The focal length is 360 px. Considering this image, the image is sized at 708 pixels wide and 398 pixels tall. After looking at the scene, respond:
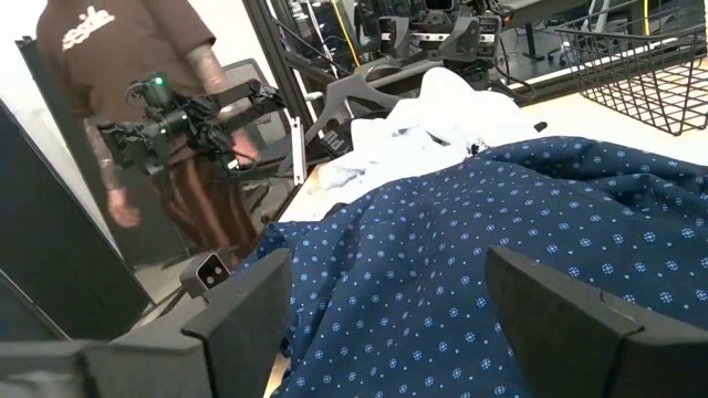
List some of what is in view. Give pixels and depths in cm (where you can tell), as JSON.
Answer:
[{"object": "person", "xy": [120, 72]}, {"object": "navy garment", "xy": [465, 265], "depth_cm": 22.1}]

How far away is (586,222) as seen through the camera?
20.5 centimetres

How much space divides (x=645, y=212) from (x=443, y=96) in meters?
0.263

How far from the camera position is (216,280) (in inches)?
17.36

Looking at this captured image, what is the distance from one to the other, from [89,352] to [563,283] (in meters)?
0.084

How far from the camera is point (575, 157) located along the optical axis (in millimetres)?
294

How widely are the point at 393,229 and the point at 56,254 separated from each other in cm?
201.4

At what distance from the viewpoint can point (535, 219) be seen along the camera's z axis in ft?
0.729

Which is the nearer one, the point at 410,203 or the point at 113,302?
the point at 410,203

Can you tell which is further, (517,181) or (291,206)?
(291,206)

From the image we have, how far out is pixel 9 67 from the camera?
203.0 cm

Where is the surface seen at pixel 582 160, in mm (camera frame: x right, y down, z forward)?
(182, -32, 292)

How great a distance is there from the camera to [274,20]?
69.2cm

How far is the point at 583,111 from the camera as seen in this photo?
0.571 m

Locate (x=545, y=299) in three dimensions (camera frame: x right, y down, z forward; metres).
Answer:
(0.040, 0.022, 0.077)

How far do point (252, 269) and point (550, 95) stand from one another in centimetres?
74.1

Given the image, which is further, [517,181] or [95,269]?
[95,269]

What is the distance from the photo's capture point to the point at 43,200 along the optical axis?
64.72 inches
